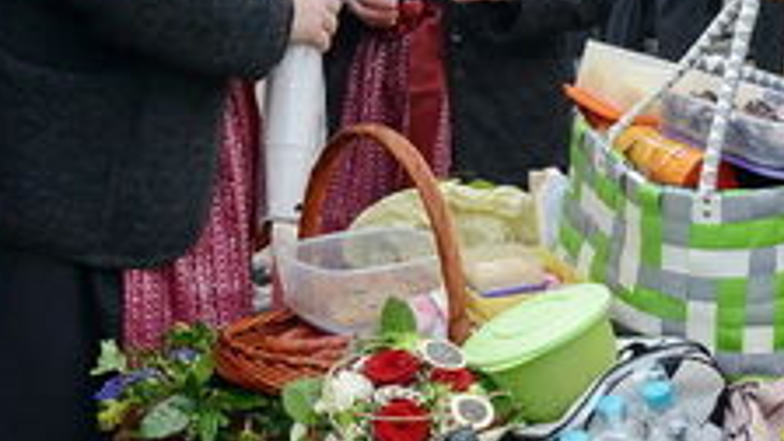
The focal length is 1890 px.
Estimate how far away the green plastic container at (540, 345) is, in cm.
235.2
